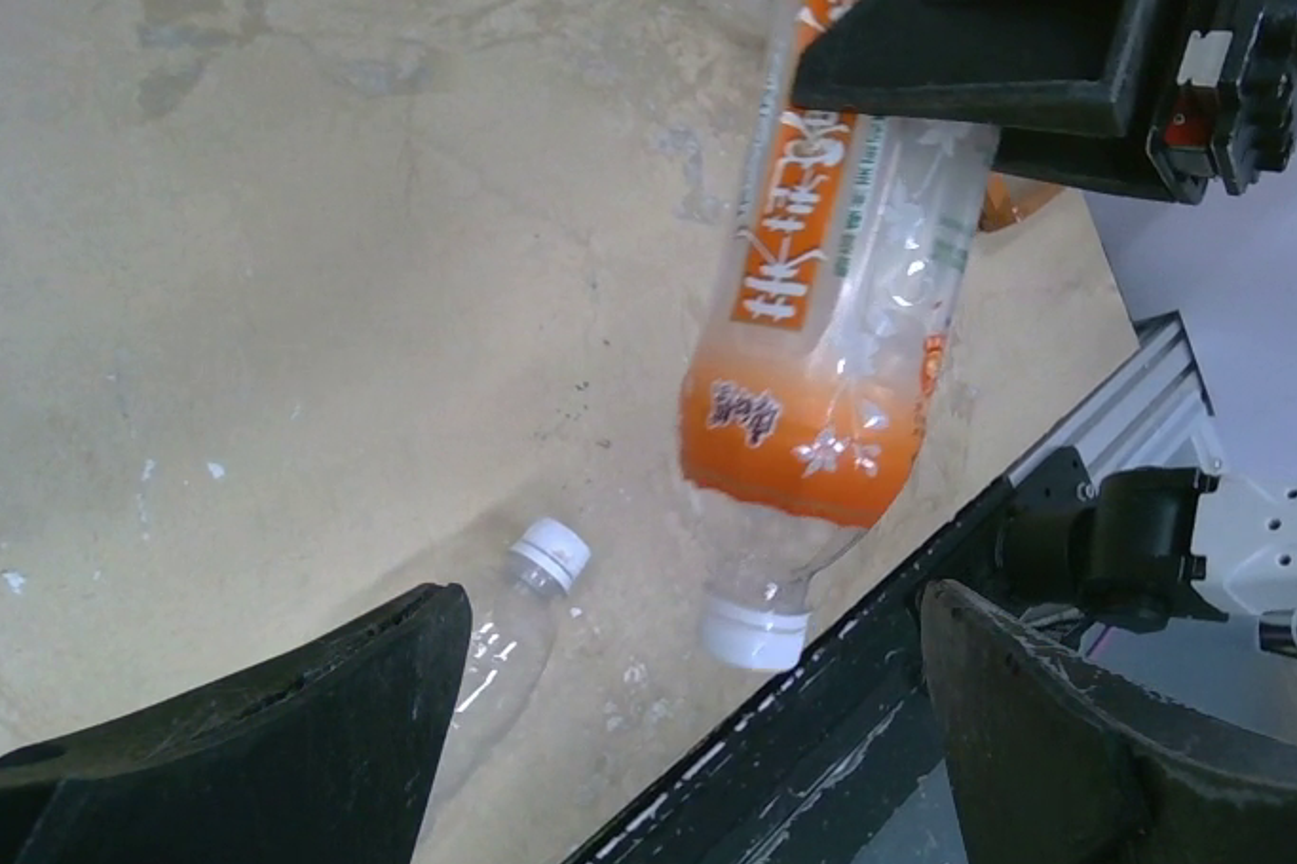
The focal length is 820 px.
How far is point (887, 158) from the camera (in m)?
0.188
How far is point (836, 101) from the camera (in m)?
0.189
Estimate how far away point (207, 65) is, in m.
0.329
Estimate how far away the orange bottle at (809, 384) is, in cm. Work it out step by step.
Physical span ~ 13.9 cm
Edges: (740, 665), (876, 118)
Span in the image = sqrt((876 - 740)**2 + (665 - 118)**2) = 564 px
Depth = focal length * physical span / span in the image = 820 * 13.9 / 564 = 20.2 cm
